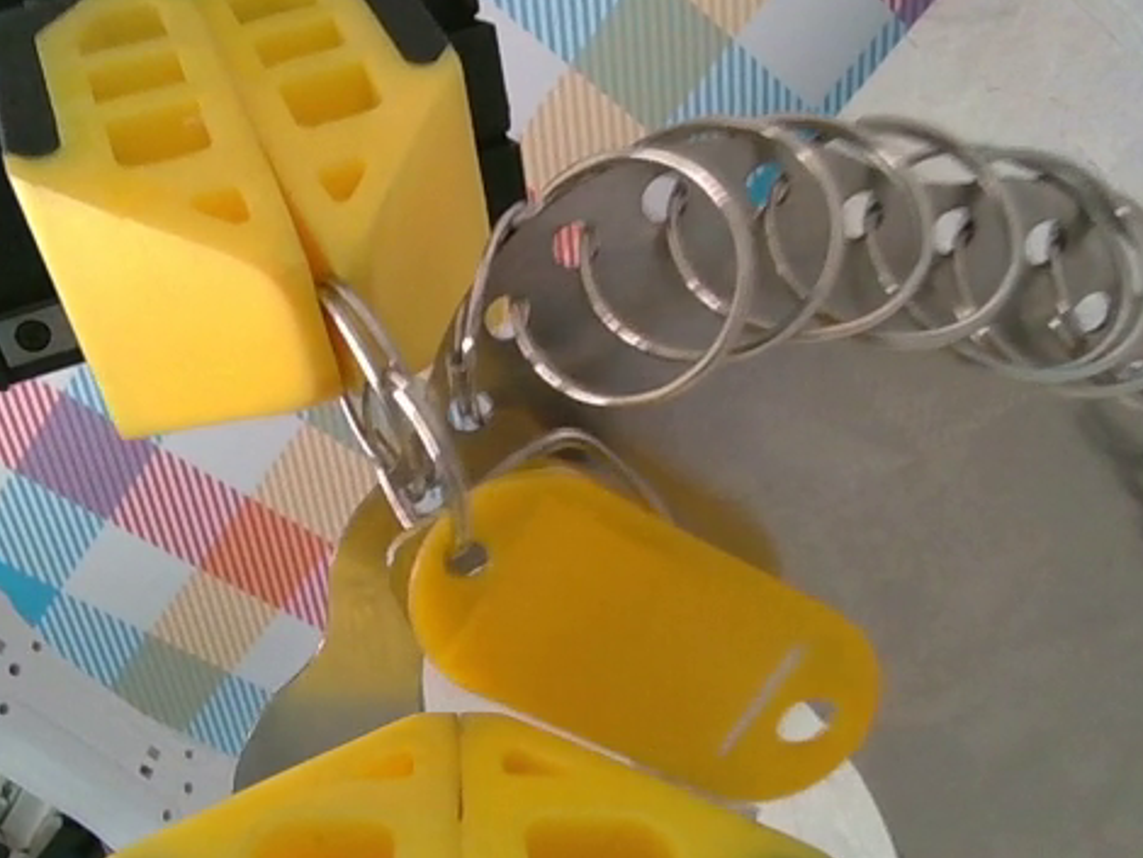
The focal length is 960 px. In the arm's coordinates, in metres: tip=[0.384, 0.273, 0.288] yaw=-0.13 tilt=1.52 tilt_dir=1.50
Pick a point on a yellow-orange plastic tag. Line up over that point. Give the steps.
Yellow-orange plastic tag: pixel (609, 625)
Spot straight below the gripper: below the image
Error right in the image ≈ 0.017 m
Error up in the image ≈ 0.009 m
Image right, in the arm's axes = (cos(yaw), sin(yaw)) = (cos(-0.13), sin(-0.13)) = (0.992, -0.130)
Image up, in the arm's axes = (-sin(yaw), cos(yaw)) = (0.130, 0.992)
Move = error right × image right + error up × image up = 0.017 × (0.992, -0.130) + 0.009 × (0.130, 0.992) = (0.018, 0.007) m
New position = tip + move = (0.384, 0.273) + (0.018, 0.007) = (0.402, 0.280) m
Length of the move = √(0.018² + 0.007²) = 0.019 m
Lined up before moving (within 0.02 m)? 0.019 < 0.02, so yes
